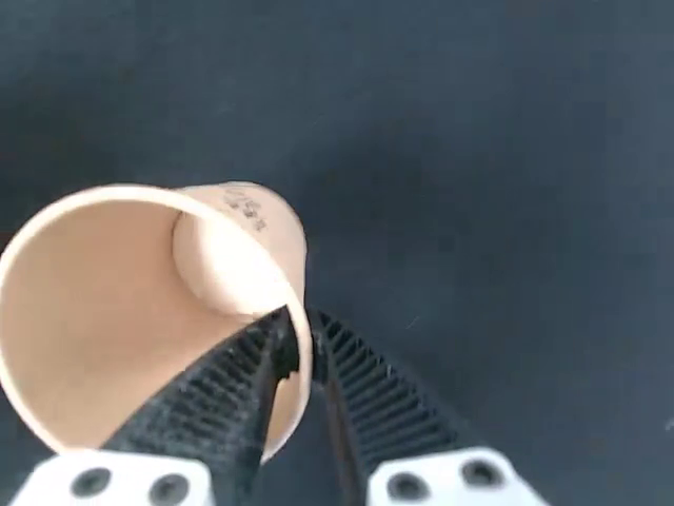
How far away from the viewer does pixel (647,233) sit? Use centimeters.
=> 31.8 centimeters.
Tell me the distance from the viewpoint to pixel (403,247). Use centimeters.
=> 29.9 centimeters.
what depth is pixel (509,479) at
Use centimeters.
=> 7.7 centimeters.
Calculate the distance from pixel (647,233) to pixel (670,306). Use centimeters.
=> 5.4 centimeters.
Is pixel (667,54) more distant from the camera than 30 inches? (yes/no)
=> No.
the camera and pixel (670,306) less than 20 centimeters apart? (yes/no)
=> No.
